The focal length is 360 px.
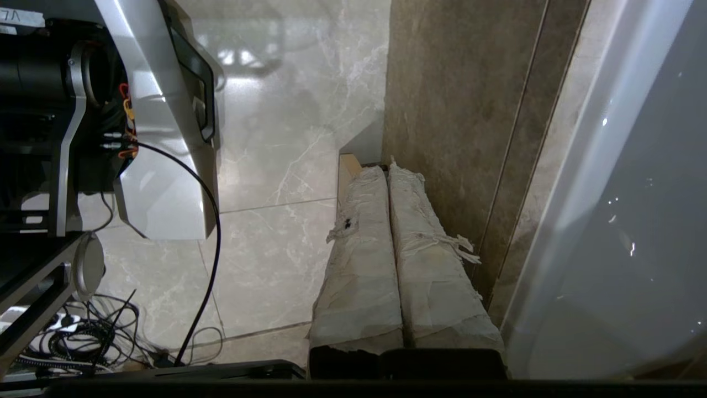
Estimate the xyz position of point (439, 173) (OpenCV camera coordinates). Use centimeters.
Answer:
(17.5, -5.6, 74.8)

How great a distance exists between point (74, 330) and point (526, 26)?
4.262 feet

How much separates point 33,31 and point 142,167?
0.800 feet

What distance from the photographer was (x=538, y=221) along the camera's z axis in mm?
515

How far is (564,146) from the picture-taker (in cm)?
44.8

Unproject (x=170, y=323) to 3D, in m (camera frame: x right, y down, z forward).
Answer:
(-0.589, 0.389, 1.103)

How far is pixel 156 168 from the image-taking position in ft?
2.146

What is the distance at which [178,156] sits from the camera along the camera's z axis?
65.6 cm

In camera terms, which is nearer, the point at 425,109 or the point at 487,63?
the point at 487,63

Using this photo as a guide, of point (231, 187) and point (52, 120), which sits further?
point (231, 187)

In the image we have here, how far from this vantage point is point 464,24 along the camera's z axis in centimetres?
58.7

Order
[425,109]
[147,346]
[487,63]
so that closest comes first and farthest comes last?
[487,63], [425,109], [147,346]

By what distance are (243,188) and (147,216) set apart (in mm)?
342

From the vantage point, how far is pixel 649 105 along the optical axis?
39.9 cm

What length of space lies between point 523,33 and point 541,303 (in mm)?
421

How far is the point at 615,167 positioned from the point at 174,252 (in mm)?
1045

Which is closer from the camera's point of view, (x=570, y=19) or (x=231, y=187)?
(x=570, y=19)

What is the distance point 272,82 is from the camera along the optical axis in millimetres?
902

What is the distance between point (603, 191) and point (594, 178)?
0.099ft

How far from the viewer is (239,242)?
110.8cm

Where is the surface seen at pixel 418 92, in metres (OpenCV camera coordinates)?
(0.141, -0.245, 0.802)

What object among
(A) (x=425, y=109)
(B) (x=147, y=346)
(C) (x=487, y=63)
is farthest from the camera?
(B) (x=147, y=346)

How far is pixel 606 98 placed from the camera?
39.9 centimetres
